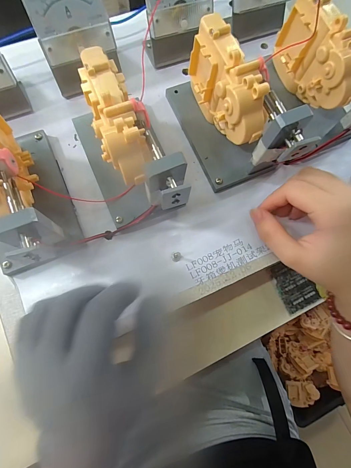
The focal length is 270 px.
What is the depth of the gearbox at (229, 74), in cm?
22.4
